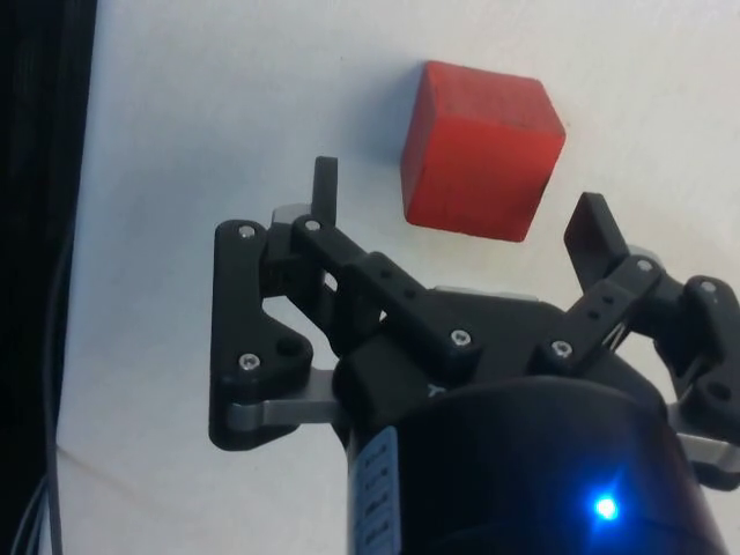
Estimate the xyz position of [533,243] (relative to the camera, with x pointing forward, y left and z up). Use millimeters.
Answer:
(346, -79, 23)

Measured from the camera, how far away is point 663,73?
11.55 inches

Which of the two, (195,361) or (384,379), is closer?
(384,379)

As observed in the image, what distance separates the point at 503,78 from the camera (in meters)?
0.290

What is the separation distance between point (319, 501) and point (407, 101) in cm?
29.2

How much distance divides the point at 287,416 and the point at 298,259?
4.7 centimetres

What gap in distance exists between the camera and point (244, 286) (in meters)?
0.162

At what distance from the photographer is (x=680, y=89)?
0.298 metres

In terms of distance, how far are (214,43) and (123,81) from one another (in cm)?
4.4

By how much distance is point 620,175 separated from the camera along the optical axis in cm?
32.3

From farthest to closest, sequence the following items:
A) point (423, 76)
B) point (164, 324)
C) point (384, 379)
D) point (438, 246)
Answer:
point (164, 324) → point (438, 246) → point (423, 76) → point (384, 379)

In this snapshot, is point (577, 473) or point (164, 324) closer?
point (577, 473)

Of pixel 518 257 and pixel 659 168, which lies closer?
pixel 659 168

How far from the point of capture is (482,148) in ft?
0.844

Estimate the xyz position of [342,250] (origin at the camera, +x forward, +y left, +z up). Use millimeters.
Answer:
(172, 7, 10)

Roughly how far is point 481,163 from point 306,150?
90 mm

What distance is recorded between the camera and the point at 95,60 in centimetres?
29.3

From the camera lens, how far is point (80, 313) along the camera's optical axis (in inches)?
14.82

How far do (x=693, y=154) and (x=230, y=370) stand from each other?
0.842 feet

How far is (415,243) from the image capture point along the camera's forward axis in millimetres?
346

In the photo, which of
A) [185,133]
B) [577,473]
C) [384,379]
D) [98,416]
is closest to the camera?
[577,473]

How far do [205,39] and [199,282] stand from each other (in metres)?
0.126

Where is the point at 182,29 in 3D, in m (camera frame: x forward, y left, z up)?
(0.284, 0.076, 0.104)
